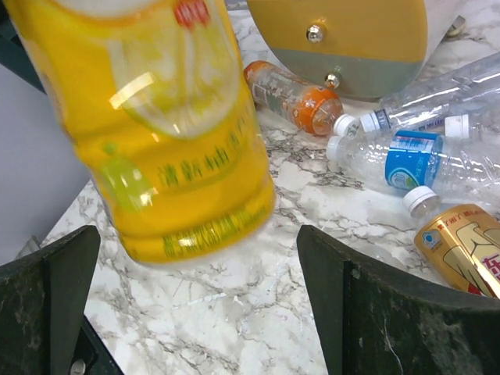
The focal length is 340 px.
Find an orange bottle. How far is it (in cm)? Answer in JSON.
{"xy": [302, 101], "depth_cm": 45.5}
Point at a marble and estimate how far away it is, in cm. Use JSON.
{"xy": [212, 316], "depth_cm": 43.9}
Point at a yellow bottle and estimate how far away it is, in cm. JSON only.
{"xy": [137, 62], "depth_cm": 9.0}
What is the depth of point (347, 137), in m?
0.421
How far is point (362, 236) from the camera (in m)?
0.389
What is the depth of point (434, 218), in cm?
30.1
